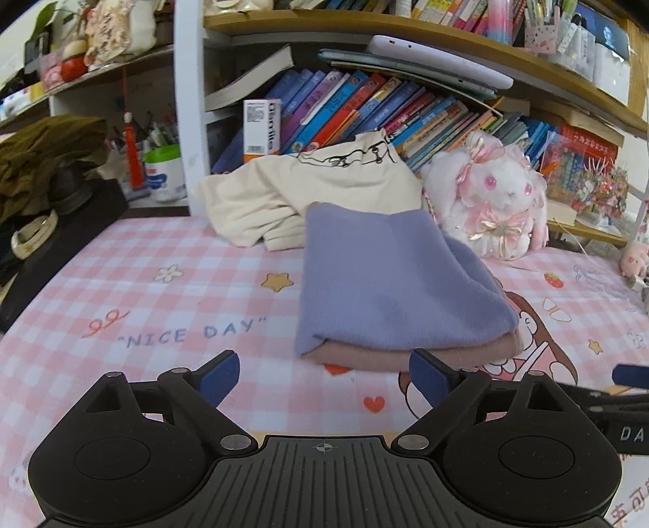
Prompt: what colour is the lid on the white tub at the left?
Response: green

Prompt: Could you check if the spot at pixel 221,63 is closer to the camera than 30 centimeters? True or false?
Response: False

Prompt: depth of the spot located at 402,284
(Unit: cm)
Response: 25.8 centimeters

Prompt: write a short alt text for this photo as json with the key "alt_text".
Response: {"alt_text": "a robot gripper in front of folded clothes on a table, with a plush toy and shelves of books behind"}

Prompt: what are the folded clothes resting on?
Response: a pink and white checked table cover

